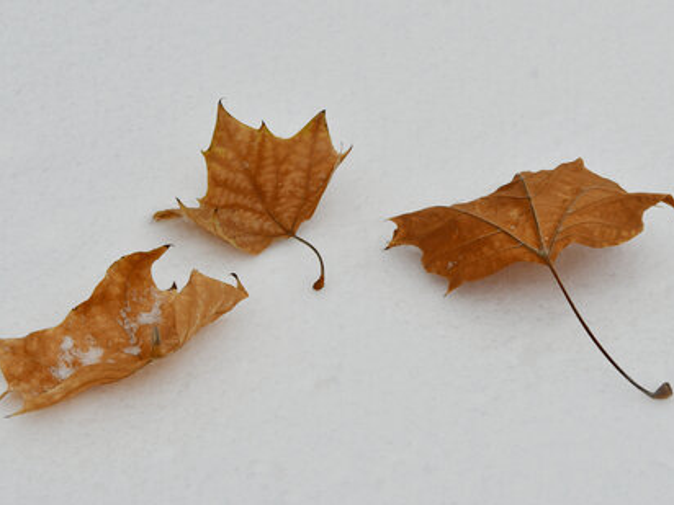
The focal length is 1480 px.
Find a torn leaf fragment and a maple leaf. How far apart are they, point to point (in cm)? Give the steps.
Torn leaf fragment: at (110, 330), depth ≈ 56.7 cm
Maple leaf: at (529, 227), depth ≈ 57.6 cm
Gap across the image ≈ 16.6 cm
Depth gap = 57.6 - 56.7 = 0.9 cm
Total distance = √(gap across the image² + depth gap²) = √(16.6² + 0.9²) = 16.6 cm
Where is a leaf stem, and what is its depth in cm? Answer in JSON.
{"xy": [650, 394], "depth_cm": 53.8}
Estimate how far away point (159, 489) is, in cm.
53.0
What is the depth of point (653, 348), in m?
0.555
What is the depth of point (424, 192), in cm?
64.0
